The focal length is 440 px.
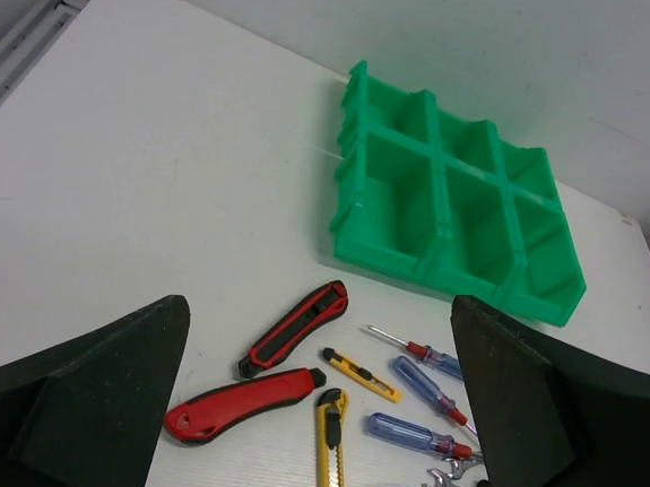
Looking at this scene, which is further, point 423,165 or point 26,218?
point 423,165

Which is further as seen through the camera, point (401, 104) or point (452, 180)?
point (401, 104)

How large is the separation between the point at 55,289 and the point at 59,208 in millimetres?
86

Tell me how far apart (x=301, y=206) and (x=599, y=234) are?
0.641 m

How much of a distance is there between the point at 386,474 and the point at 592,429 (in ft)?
1.326

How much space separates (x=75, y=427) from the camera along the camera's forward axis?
3.38 inches

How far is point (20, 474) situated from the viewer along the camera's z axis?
72 mm

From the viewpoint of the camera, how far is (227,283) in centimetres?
45.9

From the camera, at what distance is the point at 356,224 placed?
0.502 meters

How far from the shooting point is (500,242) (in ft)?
2.001

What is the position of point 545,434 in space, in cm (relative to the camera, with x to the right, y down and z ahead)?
(4.3, 3.7, 8.3)

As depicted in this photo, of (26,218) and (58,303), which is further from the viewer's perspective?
(26,218)

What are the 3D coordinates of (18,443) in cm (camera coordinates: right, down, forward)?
(-4.9, 3.2, 7.1)

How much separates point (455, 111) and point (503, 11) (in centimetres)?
17.7

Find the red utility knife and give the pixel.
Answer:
(243, 402)

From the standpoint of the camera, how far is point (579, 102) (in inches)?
29.55

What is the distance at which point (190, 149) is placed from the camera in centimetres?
53.2

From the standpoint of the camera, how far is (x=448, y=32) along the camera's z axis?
26.78 inches
